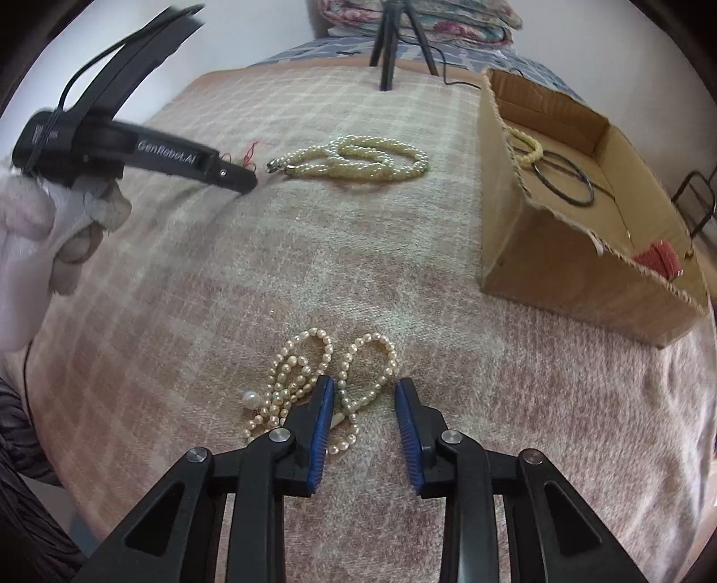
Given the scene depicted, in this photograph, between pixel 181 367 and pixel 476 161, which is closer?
pixel 181 367

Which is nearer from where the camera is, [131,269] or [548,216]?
[548,216]

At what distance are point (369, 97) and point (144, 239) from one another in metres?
0.28

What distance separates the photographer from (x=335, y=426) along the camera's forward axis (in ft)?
0.37

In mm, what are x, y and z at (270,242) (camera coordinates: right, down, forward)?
(-54, -41, 155)

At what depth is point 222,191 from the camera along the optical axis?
183 mm

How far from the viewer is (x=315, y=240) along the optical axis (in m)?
0.15

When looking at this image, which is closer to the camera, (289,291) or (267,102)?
(289,291)

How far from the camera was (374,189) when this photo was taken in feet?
0.56

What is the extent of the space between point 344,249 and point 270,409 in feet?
0.30

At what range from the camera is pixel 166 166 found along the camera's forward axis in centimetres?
9.9

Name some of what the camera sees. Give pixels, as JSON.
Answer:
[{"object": "loose pearl strand", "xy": [358, 381]}]

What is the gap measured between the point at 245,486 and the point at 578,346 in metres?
0.17

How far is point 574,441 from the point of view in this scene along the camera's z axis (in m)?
0.10

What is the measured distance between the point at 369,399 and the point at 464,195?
14.5cm

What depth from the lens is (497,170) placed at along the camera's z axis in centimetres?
11.7

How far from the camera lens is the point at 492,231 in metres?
0.13

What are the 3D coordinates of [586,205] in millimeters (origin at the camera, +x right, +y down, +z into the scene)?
(193, -91, 163)
